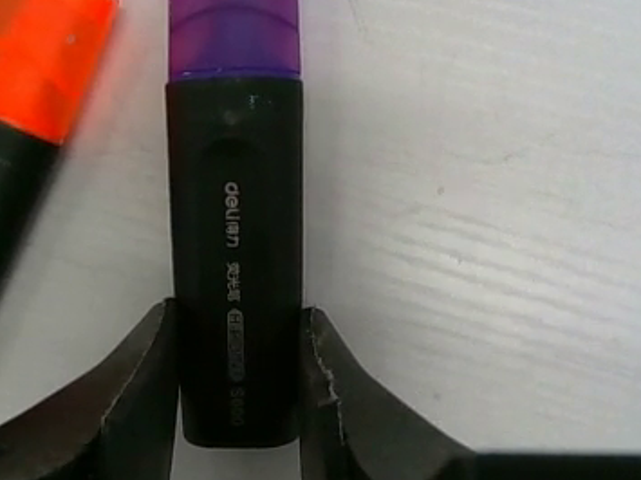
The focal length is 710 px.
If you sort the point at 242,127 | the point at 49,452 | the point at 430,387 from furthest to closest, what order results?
the point at 430,387, the point at 242,127, the point at 49,452

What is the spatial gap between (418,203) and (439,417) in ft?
0.149

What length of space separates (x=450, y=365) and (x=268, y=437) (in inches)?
1.62

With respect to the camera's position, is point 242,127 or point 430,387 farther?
point 430,387

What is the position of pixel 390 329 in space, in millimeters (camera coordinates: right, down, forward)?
(15, 19, 150)

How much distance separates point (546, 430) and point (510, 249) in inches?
1.52

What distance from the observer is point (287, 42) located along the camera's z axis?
13.3 centimetres

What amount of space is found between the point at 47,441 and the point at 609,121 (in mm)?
125

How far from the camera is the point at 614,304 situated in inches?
5.93

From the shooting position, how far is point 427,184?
0.150m

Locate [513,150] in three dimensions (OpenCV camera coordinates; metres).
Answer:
(0.040, -0.019, 0.150)

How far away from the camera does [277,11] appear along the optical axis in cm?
13.1

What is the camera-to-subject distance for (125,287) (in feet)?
0.489

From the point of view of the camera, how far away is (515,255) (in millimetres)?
150

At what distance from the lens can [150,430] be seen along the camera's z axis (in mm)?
100

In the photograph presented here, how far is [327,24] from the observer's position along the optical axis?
14.9cm

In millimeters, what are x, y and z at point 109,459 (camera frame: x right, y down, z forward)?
(-23, 23, 74)

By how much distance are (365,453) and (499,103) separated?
3.77 inches

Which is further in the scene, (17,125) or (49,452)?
(17,125)

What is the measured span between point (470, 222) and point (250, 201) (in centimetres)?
4.8

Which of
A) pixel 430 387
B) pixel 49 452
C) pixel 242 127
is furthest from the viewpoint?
pixel 430 387

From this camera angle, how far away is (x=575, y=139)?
150 mm
